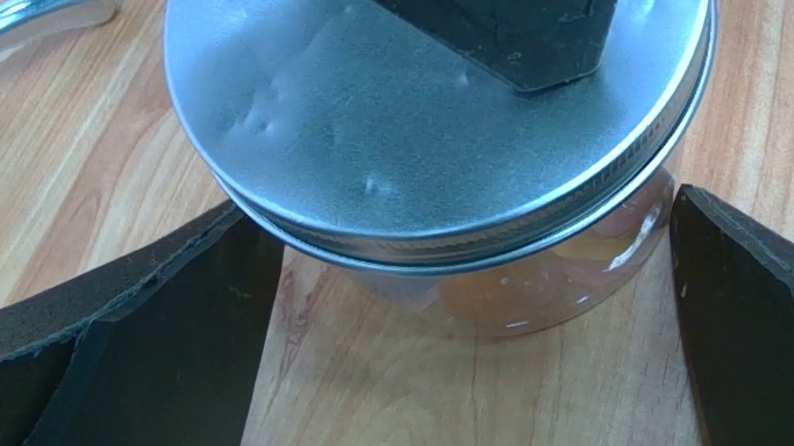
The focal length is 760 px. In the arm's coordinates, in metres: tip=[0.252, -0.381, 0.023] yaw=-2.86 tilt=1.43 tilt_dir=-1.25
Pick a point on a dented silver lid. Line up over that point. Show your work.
Dented silver lid: pixel (392, 108)
Spot straight below the gripper: (478, 210)
Gap right in the image ≈ 0.001 m
Gap up in the image ≈ -0.010 m (as if seen from straight overhead; perspective puts the point's pixel above the landing spot)
Image right, in the arm's axes = (cos(yaw), sin(yaw)) = (cos(-2.86), sin(-2.86)) = (-0.961, -0.278)
Image up, in the arm's axes = (-sin(yaw), cos(yaw)) = (0.278, -0.961)
Move = gap right * image right + gap up * image up = 0.001 * (-0.961, -0.278) + (-0.010) * (0.278, -0.961) = (-0.004, 0.009) m
Goal = tip + move = (0.252, -0.381) + (-0.004, 0.009) = (0.248, -0.372) m
Length of the move = sqrt((-0.004)^2 + 0.009^2) = 0.010 m
Lined up before moving (within 0.02 m)? 0.010 < 0.02, so yes
